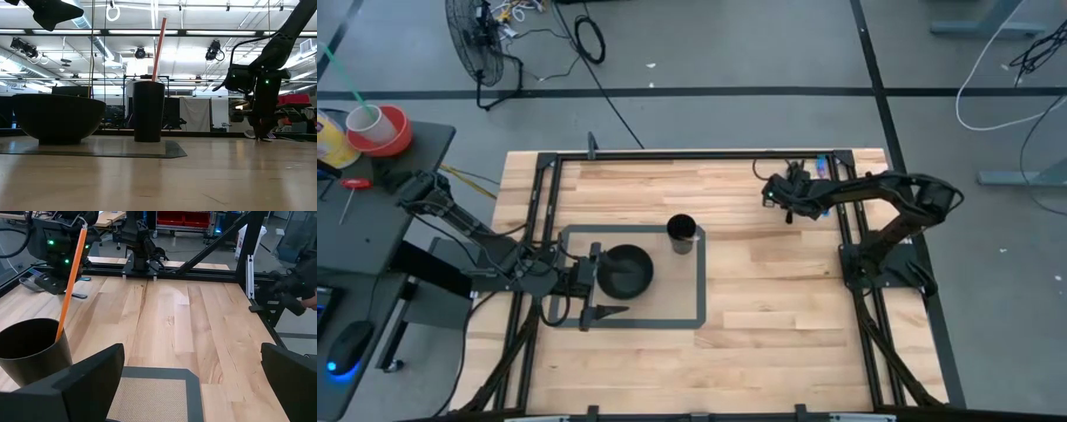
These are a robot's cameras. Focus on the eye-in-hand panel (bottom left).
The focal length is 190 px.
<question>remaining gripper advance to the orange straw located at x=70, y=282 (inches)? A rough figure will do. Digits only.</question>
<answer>5</answer>
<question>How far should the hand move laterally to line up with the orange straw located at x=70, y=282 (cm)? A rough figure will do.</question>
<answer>13 left</answer>
